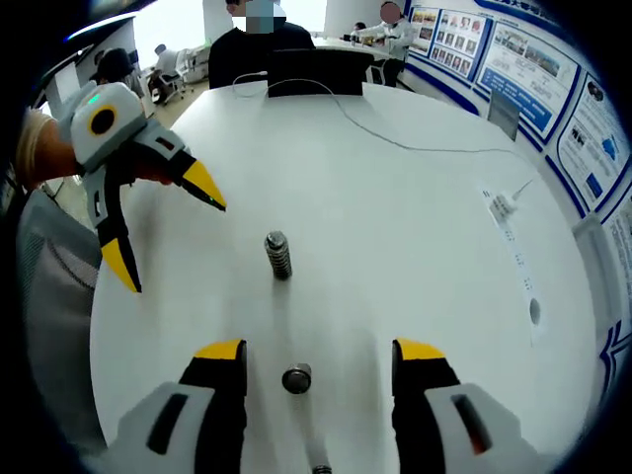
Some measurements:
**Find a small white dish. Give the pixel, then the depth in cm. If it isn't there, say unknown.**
unknown

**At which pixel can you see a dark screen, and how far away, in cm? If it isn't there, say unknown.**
<316, 72>, 34.4 cm

